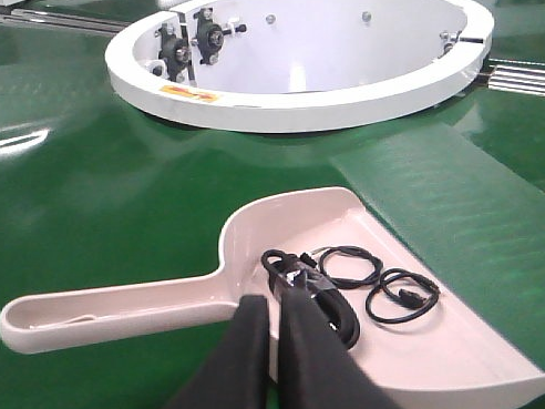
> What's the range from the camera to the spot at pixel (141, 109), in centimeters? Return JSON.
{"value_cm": 71.9}
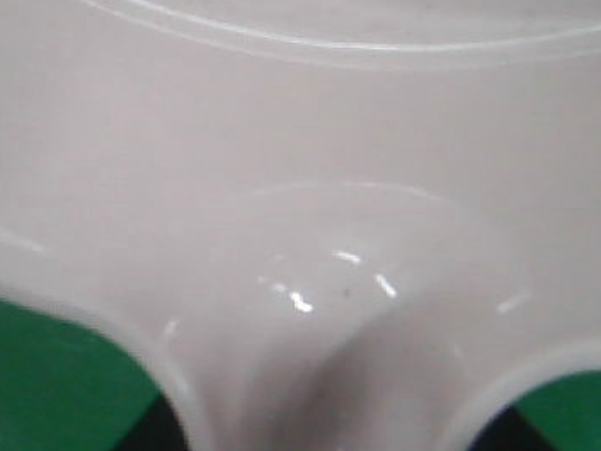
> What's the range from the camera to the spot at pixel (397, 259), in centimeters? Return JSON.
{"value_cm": 10.6}
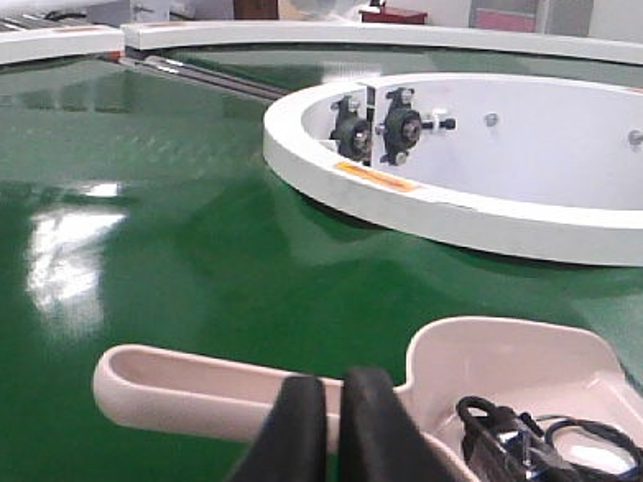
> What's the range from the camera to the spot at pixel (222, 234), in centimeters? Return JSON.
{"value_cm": 65.0}
